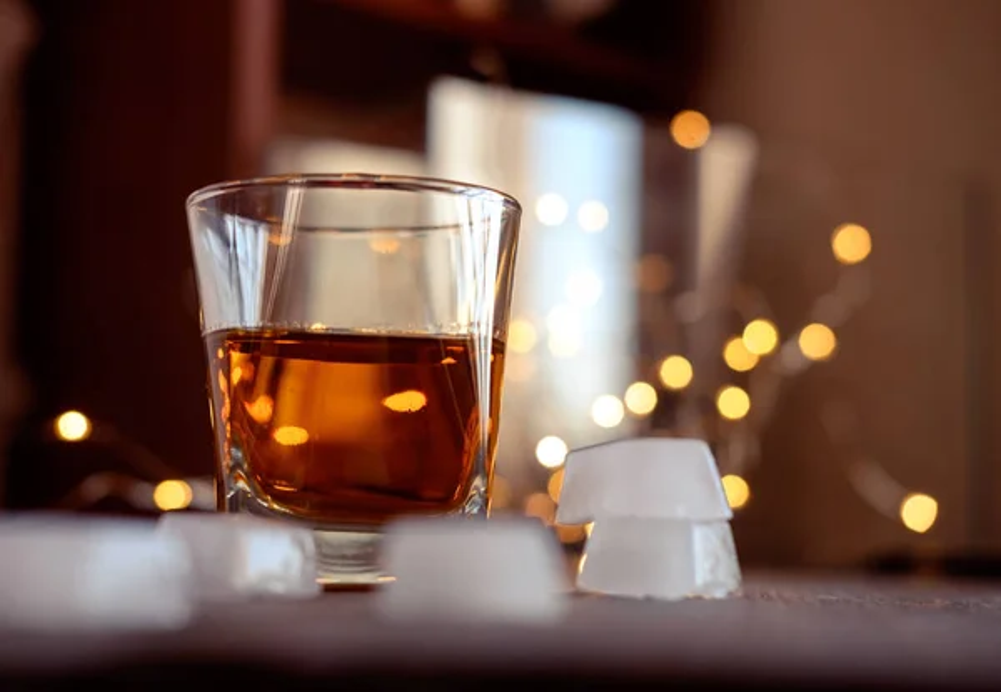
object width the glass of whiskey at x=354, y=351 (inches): 2.8
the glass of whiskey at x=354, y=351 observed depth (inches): 17.5
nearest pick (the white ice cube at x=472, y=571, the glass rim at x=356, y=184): white ice cube
